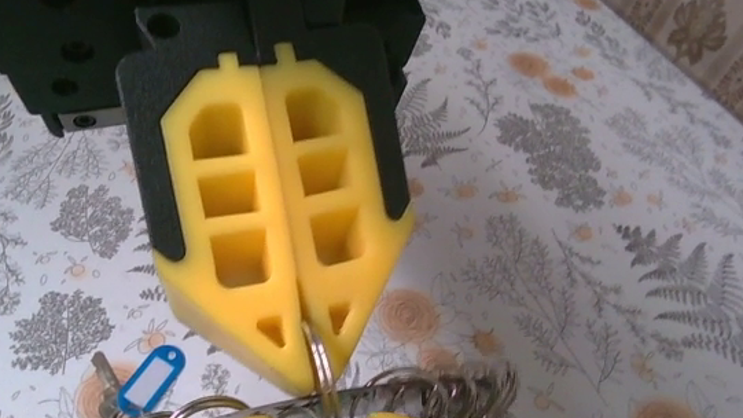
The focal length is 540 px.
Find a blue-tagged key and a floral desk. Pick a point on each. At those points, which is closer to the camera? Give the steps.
Blue-tagged key: at (147, 378), depth ≈ 32.4 cm
Floral desk: at (587, 249), depth ≈ 40.6 cm
Depths: 32.4 < 40.6
Answer: blue-tagged key
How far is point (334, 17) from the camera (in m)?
0.109
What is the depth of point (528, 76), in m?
0.532
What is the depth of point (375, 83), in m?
0.108
